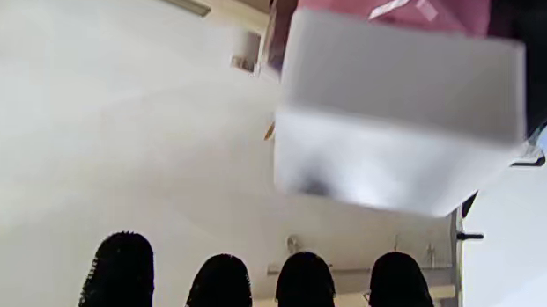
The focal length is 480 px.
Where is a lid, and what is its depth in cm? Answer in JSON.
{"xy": [399, 103], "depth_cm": 10.7}
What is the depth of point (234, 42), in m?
0.77
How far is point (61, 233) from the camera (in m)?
0.57
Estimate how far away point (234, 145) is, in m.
0.75
